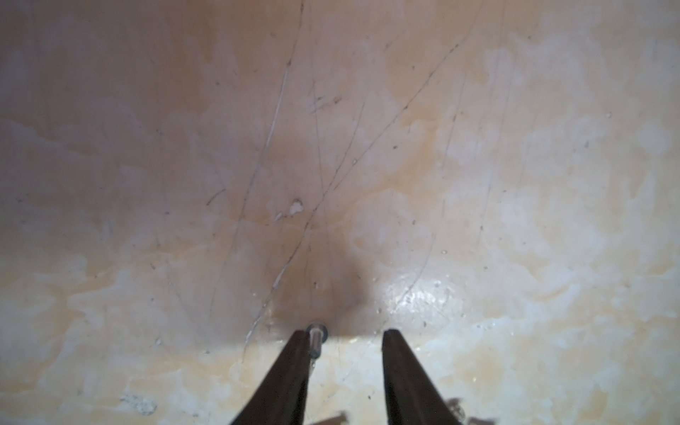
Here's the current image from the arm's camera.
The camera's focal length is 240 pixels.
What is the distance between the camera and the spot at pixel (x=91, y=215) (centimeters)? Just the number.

10.3

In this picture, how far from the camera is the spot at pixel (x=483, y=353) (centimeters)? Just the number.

12.3

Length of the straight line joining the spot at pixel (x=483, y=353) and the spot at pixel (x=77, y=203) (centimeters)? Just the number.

20.1

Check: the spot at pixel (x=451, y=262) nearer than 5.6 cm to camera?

no

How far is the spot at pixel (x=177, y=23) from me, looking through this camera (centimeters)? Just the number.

9.5

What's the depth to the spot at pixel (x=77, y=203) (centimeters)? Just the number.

10.2

